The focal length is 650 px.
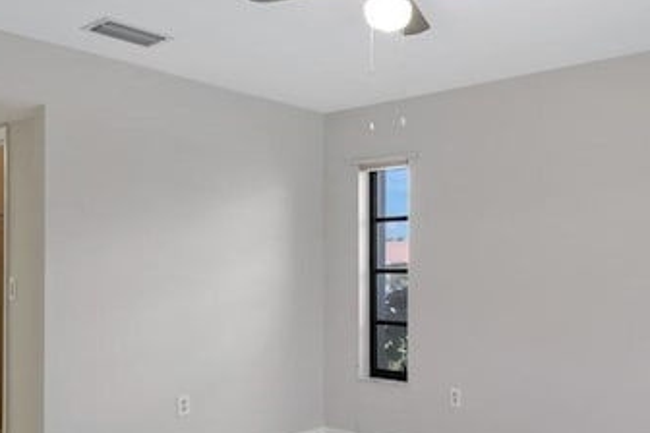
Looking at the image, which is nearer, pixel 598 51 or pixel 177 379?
pixel 598 51

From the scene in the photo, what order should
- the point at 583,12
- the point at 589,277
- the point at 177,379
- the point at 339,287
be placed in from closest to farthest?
the point at 583,12, the point at 589,277, the point at 177,379, the point at 339,287

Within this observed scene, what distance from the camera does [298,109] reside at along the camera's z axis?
5.31 m

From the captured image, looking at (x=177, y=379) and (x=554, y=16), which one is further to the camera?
(x=177, y=379)

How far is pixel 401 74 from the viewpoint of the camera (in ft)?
14.1

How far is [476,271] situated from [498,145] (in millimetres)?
860

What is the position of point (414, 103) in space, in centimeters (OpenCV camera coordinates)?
(67, -83, 481)

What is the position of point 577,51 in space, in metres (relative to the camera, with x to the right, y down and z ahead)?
(1.46, -0.96, 3.66)

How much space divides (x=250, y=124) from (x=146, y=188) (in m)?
0.97

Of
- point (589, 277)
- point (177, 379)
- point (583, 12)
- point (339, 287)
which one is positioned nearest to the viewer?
point (583, 12)

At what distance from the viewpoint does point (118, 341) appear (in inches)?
164

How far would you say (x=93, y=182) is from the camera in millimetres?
4150

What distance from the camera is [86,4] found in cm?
343

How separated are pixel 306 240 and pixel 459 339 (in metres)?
1.54

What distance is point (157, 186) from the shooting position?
4.43 metres

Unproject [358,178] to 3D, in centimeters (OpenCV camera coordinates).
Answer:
(28, -29, 519)

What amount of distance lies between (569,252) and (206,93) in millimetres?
2662

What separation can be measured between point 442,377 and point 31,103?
9.88 feet

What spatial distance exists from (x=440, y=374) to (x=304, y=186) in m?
1.85

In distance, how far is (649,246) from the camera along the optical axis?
11.4 feet

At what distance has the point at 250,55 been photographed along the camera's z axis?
13.3 feet

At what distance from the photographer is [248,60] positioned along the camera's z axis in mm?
4164

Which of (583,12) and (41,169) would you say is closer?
(583,12)
